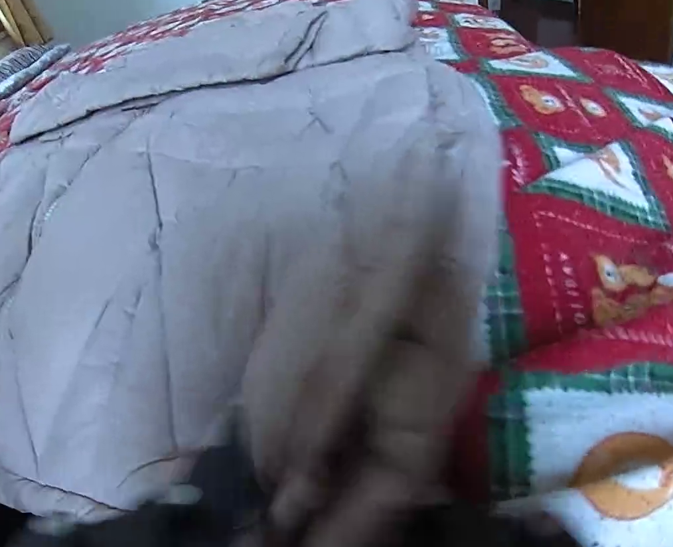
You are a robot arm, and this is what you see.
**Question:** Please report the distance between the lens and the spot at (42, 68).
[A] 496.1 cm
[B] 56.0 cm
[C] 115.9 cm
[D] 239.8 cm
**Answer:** [C] 115.9 cm

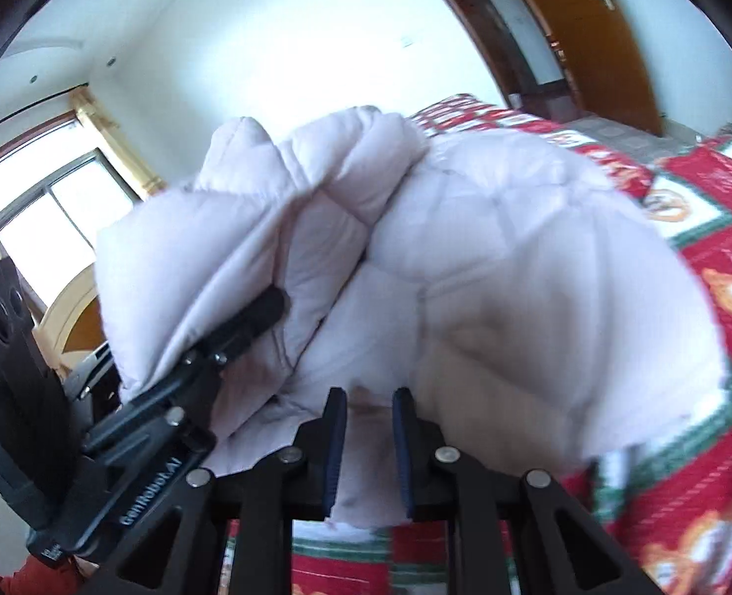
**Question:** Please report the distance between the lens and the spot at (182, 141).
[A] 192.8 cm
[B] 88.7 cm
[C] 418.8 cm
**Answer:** [A] 192.8 cm

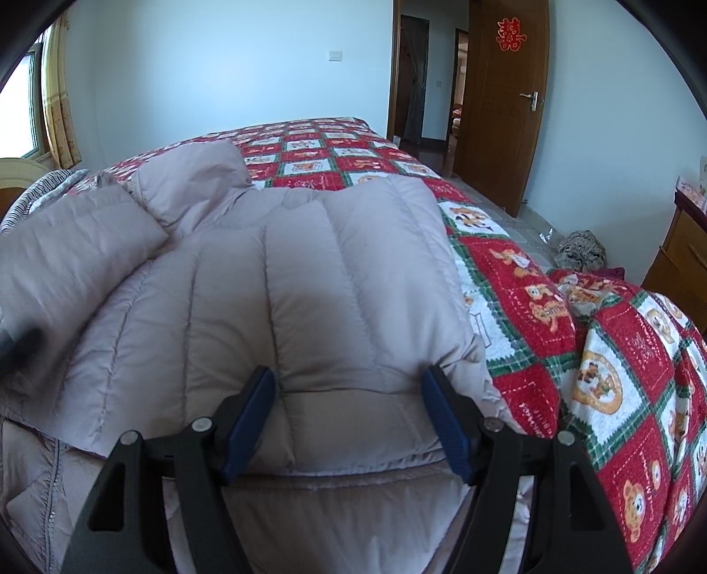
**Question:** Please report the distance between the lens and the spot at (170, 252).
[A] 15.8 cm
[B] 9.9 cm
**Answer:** [A] 15.8 cm

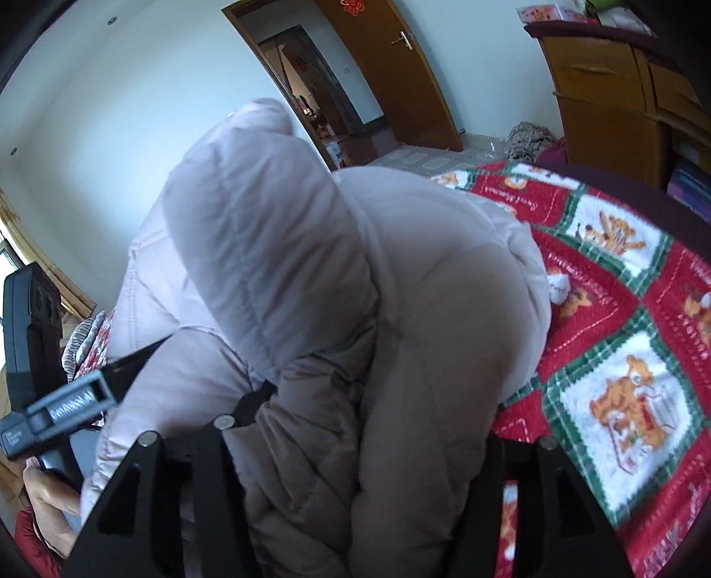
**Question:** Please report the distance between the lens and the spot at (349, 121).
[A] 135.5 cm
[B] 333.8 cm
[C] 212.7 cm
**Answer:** [B] 333.8 cm

